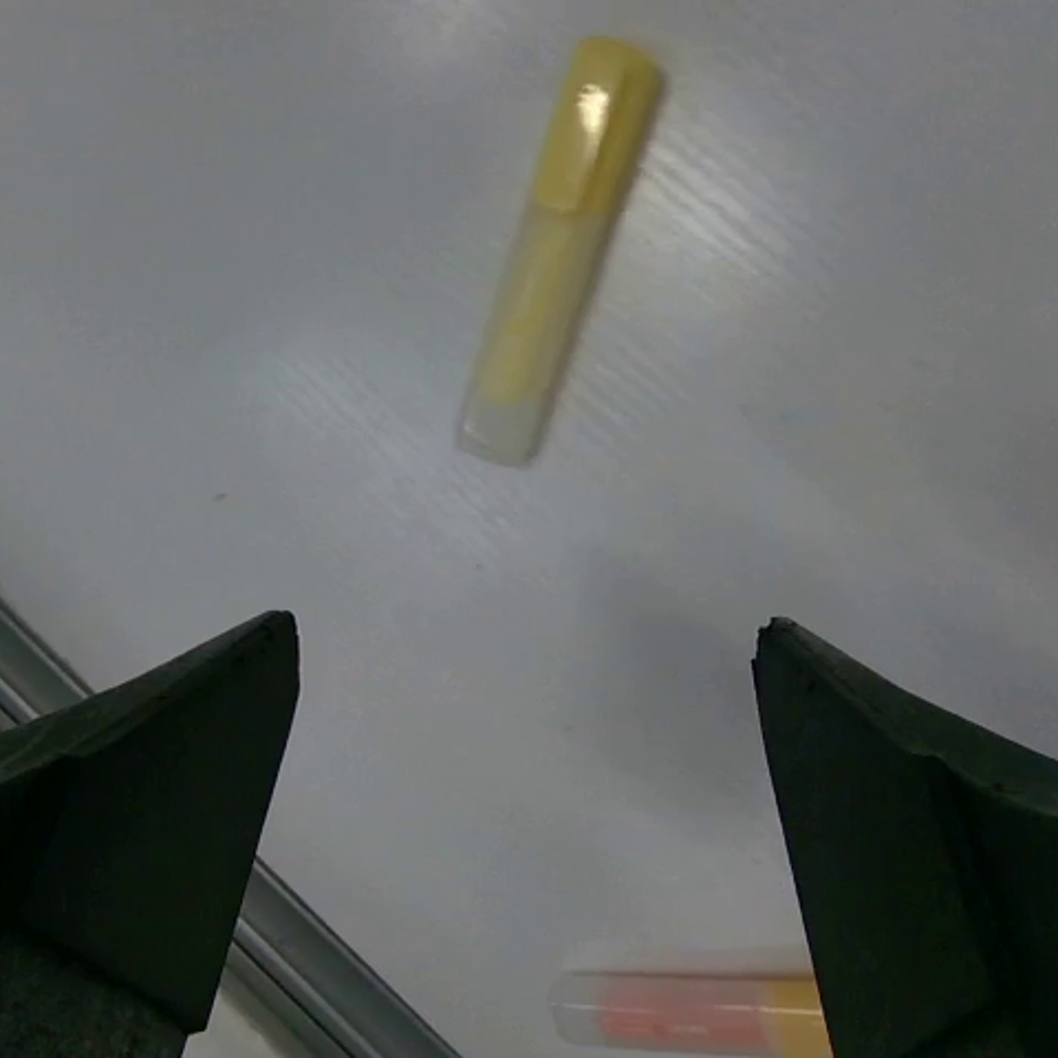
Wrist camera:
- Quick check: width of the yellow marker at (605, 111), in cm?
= 2.3
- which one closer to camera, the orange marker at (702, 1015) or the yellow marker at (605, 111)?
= yellow marker
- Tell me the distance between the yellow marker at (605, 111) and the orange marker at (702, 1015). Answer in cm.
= 27.0
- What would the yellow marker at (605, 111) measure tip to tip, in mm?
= 117
